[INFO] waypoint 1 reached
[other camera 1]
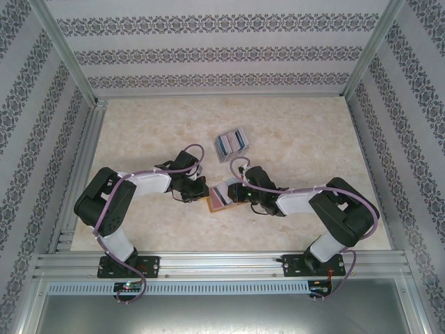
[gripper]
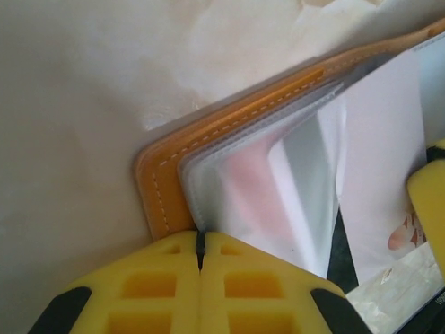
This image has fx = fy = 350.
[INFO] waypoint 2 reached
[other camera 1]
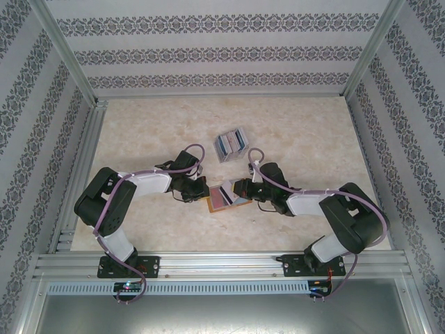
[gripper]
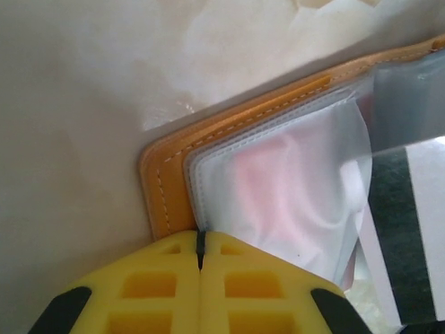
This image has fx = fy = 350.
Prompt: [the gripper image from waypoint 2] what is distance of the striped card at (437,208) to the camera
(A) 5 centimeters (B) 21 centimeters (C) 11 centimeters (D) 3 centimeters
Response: (C) 11 centimeters

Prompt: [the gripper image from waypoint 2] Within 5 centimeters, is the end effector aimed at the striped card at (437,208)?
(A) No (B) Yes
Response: (A) No

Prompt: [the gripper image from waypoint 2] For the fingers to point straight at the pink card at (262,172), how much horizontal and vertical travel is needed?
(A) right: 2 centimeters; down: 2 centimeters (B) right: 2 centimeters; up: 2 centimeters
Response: (B) right: 2 centimeters; up: 2 centimeters

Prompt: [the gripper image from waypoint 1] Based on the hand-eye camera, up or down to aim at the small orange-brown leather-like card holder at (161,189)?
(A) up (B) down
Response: (A) up

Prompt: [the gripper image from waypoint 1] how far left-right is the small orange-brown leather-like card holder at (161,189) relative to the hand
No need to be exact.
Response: Left: 1 centimeter

